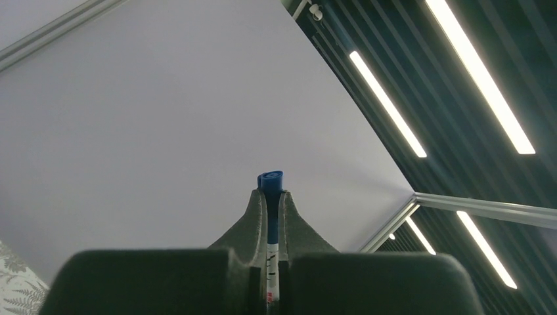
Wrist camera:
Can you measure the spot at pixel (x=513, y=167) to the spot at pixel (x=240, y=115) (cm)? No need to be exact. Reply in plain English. From the spot at pixel (x=513, y=167) to the spot at pixel (x=240, y=115) it is 243 centimetres.
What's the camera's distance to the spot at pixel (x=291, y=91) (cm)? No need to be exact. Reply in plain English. The range from the camera to the spot at pixel (x=291, y=91) is 88 centimetres.
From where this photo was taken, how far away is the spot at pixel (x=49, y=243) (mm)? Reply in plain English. The depth of the spot at pixel (x=49, y=243) is 704 millimetres.
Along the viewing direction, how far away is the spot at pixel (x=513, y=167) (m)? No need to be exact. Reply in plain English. The distance between the lens and the spot at pixel (x=513, y=167) is 2.23 metres.
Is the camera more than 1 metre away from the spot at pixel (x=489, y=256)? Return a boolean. true
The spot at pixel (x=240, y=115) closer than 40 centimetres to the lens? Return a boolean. false
